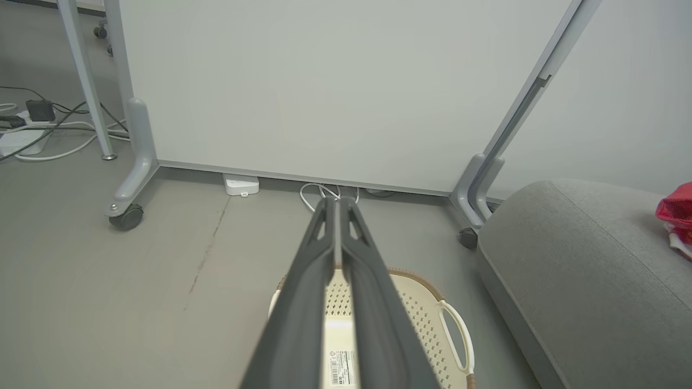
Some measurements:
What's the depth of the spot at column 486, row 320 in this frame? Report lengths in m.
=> 0.637
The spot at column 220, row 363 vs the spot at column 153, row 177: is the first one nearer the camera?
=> Yes
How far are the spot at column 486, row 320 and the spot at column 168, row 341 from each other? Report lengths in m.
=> 0.686
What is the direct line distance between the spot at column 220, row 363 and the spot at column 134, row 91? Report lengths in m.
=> 0.617
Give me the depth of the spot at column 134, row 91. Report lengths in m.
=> 0.599
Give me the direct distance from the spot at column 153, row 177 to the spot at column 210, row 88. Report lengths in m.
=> 0.350
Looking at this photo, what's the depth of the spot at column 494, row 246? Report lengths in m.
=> 0.618
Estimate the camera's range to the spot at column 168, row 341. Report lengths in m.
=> 0.450
